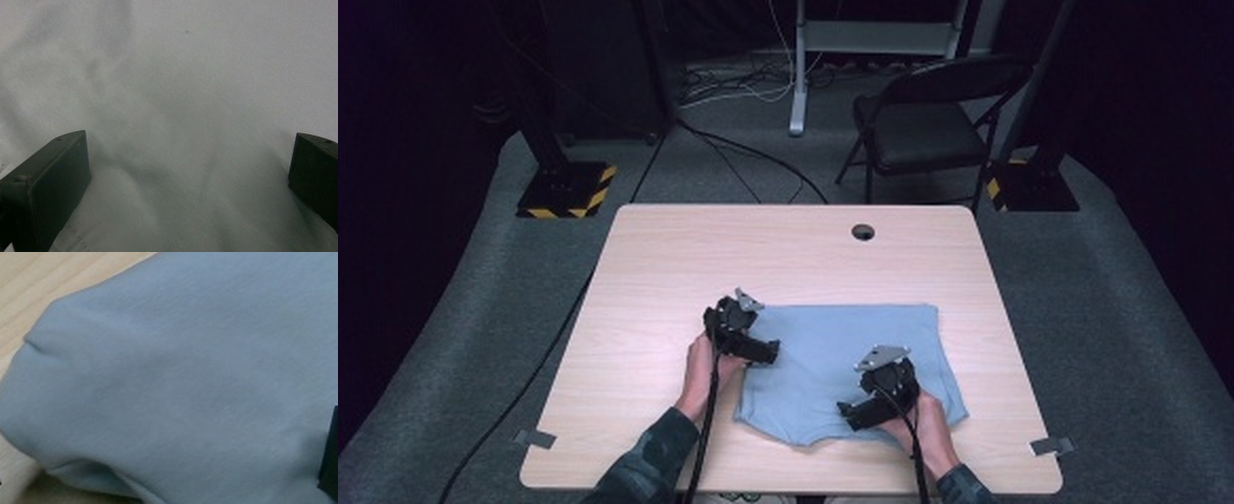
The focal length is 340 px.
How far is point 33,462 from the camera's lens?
0.299 feet

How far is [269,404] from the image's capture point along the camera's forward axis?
10.1 cm

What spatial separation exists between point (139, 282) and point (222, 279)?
0.090 feet

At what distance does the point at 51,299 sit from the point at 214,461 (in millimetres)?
87

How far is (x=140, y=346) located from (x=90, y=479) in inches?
1.62

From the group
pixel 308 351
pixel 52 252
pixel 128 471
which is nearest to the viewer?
pixel 128 471

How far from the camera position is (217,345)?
107 millimetres

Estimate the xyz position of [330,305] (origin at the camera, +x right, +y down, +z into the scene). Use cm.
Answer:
(5.2, -2.3, 11.9)

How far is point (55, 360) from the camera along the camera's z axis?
0.098m

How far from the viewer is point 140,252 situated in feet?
0.460

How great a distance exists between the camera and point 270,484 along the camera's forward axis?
9.0cm

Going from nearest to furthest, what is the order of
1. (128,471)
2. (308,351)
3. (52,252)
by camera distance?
1. (128,471)
2. (308,351)
3. (52,252)

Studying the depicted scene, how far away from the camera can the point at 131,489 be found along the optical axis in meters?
0.087

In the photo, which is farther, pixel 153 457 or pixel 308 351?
pixel 308 351

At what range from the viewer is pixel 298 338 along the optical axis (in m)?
0.111

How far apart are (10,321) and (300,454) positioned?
0.354 ft

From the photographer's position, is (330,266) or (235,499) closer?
(235,499)

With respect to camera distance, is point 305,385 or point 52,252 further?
point 52,252

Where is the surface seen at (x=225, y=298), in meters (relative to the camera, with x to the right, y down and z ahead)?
(0.018, -0.026, 0.115)

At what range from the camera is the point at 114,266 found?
5.39 inches

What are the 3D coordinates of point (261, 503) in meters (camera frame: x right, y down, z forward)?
(0.023, 0.032, 0.088)

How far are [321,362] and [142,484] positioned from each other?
0.065 m
